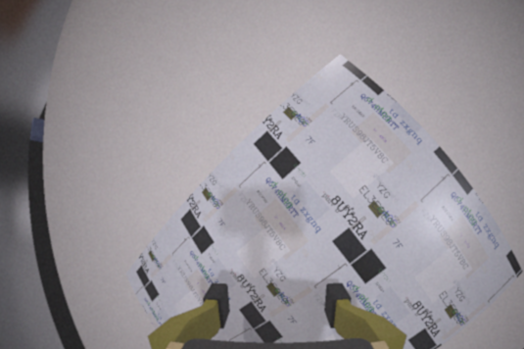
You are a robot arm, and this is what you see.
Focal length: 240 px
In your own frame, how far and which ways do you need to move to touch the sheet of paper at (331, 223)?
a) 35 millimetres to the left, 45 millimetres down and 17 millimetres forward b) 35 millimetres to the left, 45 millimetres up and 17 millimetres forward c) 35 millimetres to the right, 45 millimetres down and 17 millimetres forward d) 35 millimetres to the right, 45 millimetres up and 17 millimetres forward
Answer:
d
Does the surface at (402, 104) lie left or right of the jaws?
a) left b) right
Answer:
b
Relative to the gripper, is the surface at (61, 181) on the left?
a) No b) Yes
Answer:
b
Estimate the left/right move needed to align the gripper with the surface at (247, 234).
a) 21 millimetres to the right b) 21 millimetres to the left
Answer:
b
